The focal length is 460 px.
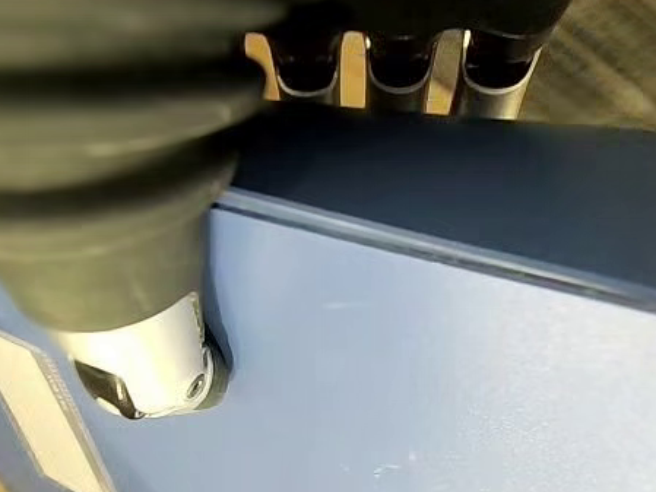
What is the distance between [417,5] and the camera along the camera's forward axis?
80 millimetres

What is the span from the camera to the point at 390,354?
7.3 centimetres

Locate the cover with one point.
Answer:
[462, 418]

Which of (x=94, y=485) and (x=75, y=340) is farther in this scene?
(x=94, y=485)

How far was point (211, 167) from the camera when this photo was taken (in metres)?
0.068

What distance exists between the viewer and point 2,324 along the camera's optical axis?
12.6 centimetres

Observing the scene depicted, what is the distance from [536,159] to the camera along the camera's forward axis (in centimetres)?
7.8

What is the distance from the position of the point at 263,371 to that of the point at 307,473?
0.090 ft

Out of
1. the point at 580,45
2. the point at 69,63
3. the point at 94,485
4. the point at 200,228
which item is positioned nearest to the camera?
the point at 69,63

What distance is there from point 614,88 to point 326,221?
2.530 ft

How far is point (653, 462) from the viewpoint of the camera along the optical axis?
0.064 meters

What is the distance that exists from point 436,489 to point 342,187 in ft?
0.187

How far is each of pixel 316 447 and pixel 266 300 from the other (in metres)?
0.035

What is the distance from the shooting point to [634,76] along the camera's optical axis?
0.675m

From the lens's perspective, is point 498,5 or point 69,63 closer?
point 69,63

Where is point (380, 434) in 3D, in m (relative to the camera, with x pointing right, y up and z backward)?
(0.009, -0.034, -0.083)

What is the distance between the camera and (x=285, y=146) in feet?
0.268

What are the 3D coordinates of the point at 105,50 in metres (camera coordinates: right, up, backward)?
(-0.025, 0.022, -0.051)
